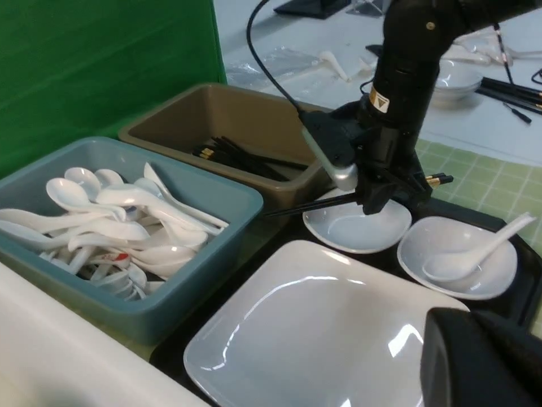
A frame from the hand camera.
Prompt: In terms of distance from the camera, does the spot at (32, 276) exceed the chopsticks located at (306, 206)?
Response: Nope

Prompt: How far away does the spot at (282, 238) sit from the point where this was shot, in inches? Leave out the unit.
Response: 26.3

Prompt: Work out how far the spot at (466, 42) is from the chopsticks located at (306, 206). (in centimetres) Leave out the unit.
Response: 80.2

